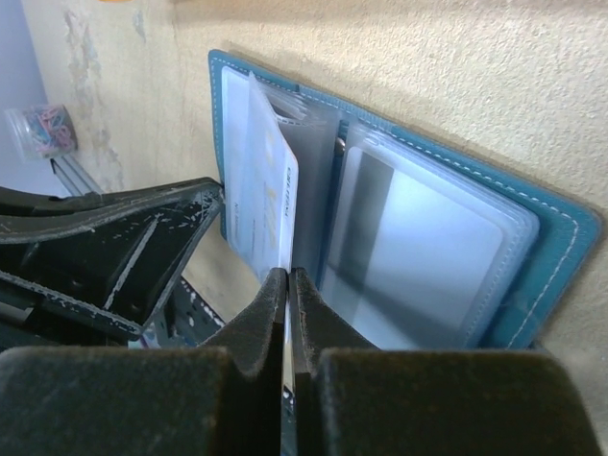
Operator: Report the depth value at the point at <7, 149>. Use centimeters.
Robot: I'd say 55.3 centimeters.
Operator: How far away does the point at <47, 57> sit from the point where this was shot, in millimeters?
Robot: I'd say 444 millimeters.
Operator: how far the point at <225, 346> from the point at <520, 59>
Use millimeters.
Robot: 91 millimeters or so.
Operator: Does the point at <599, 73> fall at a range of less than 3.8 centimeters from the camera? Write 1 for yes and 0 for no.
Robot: 0
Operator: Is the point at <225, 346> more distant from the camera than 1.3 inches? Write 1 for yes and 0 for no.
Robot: 1
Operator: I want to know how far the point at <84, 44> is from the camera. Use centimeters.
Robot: The point at <84, 44> sits about 33.3 centimeters away.
